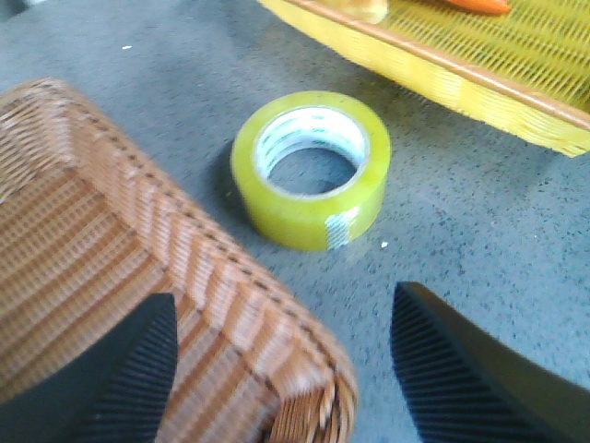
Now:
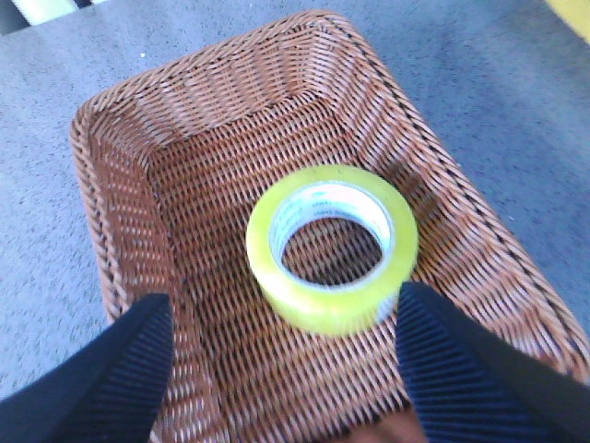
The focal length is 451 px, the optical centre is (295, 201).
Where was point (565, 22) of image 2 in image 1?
[300, 30]
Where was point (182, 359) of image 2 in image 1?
out of view
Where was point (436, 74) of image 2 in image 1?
[194, 111]
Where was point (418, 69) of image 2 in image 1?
[176, 111]
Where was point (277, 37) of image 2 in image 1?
out of view
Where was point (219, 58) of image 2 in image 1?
out of view
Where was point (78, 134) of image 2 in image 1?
out of view
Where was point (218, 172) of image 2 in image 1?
out of view
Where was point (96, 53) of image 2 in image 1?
out of view
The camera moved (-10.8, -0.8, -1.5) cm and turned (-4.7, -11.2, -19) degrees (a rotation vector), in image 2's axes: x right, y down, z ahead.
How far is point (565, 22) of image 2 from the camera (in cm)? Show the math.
Match in image 1: (300, 30)
Lens distortion: small
Without the rotation = (300, 30) rotated by (4.7, 11.2, 19) degrees = (456, 7)
Disparity in x = 456 - 565 = -109 px
Pixels from centre = 456 - 295 = 161 px
Depth = (focal length × move right - pixels from centre × move ahead) / disparity = (451 × (-10.8) - 161 × (-1.5)) / (-109) = (-4870.8 - (-241.5)) / (-109) = -4629.3 / (-109) = 42.5 cm
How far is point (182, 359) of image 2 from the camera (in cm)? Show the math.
Match in image 1: out of view, so can't triangulate
Depth ≈ 29.4 cm
